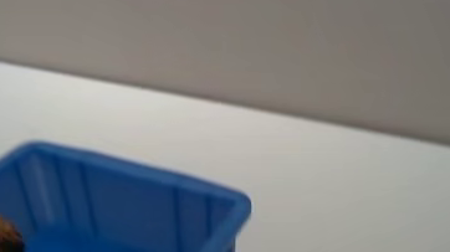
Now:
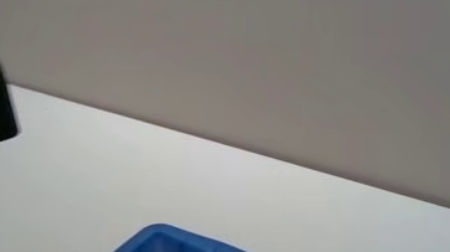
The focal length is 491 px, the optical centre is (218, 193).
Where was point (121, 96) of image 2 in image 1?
[5, 43]
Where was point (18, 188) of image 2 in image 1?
out of view
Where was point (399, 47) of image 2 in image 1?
out of view
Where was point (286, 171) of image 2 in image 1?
[170, 102]
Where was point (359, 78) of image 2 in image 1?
[227, 6]
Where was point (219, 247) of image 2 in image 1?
[89, 155]
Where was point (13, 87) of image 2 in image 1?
out of view
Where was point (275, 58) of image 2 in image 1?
out of view
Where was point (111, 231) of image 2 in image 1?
hidden
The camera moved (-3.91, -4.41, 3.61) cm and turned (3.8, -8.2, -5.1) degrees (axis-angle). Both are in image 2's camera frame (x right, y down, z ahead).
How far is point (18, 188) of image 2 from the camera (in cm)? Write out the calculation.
Match in image 1: out of view, so can't triangulate
Depth ≈ 51.1 cm
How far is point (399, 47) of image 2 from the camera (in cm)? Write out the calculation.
Match in image 1: out of view, so can't triangulate
Depth ≈ 43.7 cm
